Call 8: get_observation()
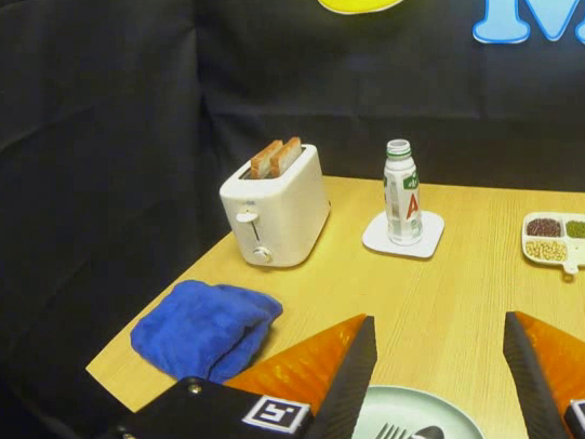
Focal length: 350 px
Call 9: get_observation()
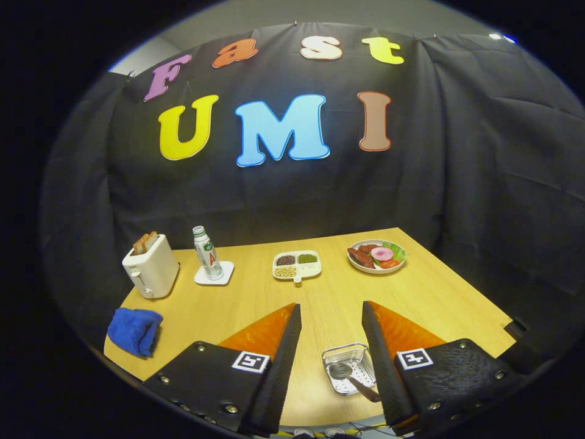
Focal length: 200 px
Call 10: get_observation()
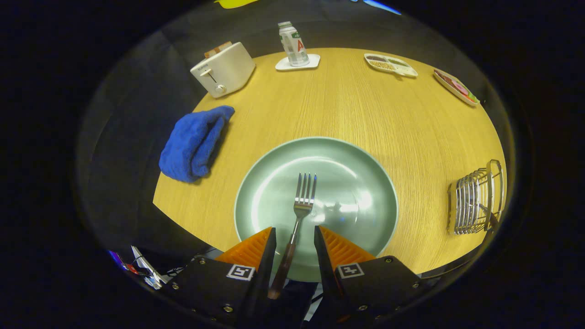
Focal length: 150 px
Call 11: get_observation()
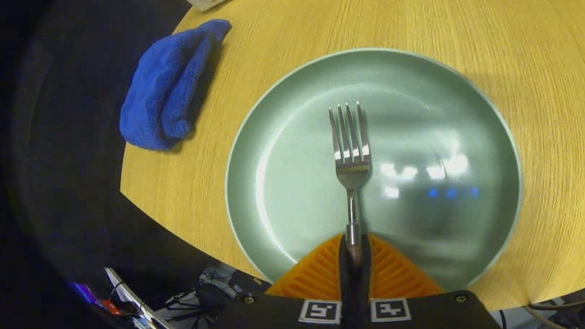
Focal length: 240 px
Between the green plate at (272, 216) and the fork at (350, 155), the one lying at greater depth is the green plate.
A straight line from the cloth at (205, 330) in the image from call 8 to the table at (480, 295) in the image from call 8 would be 43.8 cm long.
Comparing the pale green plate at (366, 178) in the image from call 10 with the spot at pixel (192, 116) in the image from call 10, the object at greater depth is the spot at pixel (192, 116) in the image from call 10.
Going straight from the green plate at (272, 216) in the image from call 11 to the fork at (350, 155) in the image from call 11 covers 9.2 cm.
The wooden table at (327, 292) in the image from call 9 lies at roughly 58.3 cm from the camera.
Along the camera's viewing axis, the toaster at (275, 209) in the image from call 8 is 63.1 cm out.
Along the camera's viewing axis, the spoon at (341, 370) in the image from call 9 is 25.7 cm out.
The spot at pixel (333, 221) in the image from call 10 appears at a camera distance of 18.9 cm.
